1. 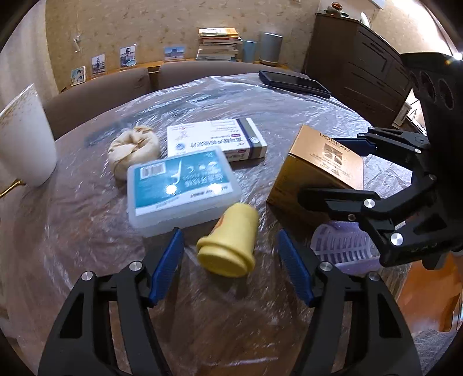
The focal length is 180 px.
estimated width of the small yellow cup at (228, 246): 3.2 cm.
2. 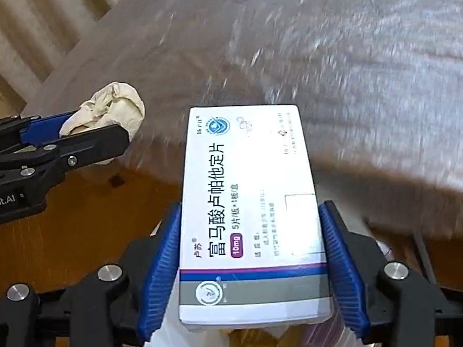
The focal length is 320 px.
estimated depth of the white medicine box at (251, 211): 10.4 cm.
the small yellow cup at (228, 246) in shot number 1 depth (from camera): 9.0 cm.
